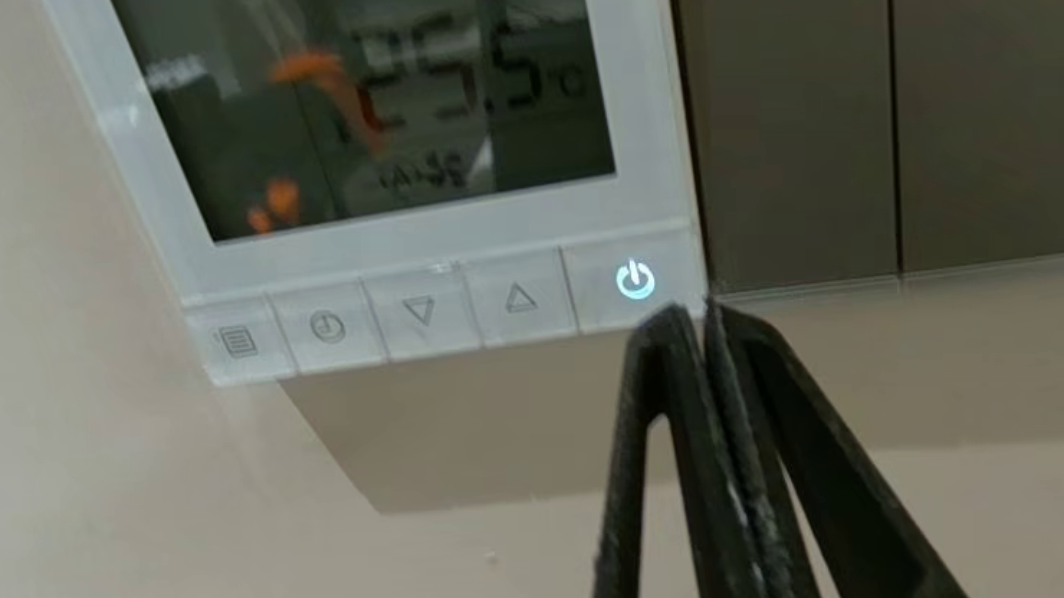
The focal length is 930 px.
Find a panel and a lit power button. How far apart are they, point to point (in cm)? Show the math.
Panel: pixel (647, 125), depth: about 12.5 cm
Lit power button: pixel (634, 279), depth: about 13.6 cm
Offset across the image: about 2.0 cm
Depth offset = 13.6 - 12.5 = 1.1 cm
Distance = sqrt(offset across the image^2 + depth offset^2) = sqrt(2.0^2 + 1.1^2) = 2.3 cm
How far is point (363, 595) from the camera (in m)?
0.19
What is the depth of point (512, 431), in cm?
17.1
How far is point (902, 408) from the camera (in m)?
0.16
